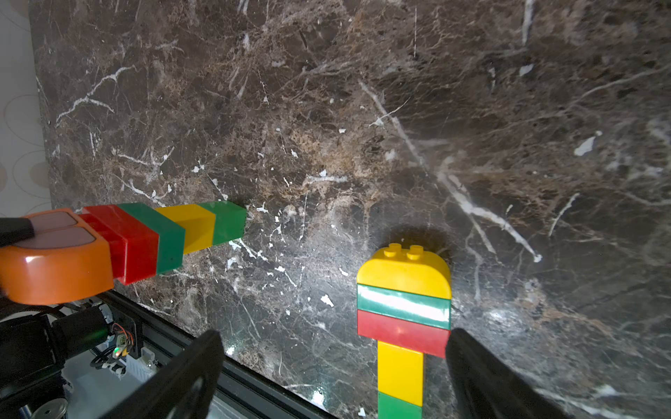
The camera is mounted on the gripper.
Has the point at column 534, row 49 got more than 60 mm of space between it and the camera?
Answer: yes
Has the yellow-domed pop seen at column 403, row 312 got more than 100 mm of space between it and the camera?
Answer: yes
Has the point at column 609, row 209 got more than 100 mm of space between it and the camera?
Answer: yes
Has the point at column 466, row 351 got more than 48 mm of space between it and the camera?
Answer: yes
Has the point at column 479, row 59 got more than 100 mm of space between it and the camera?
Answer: yes
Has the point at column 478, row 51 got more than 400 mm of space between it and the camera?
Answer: no
